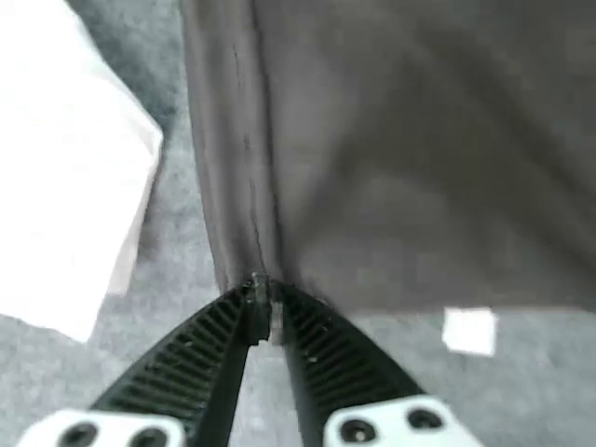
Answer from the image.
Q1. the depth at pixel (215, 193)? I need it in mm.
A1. 124 mm

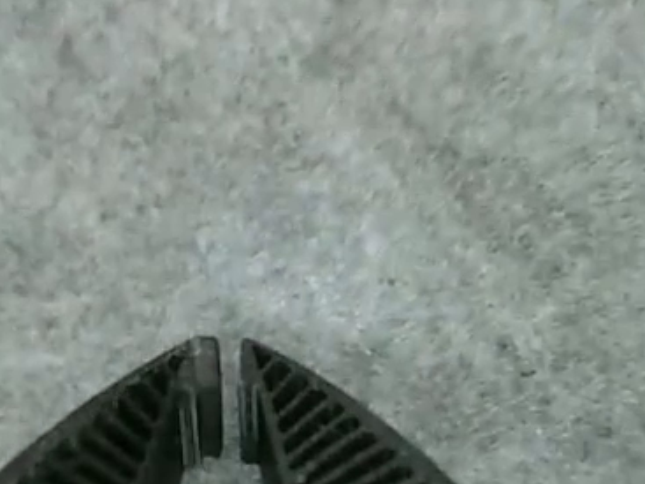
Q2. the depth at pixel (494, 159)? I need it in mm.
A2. 139 mm

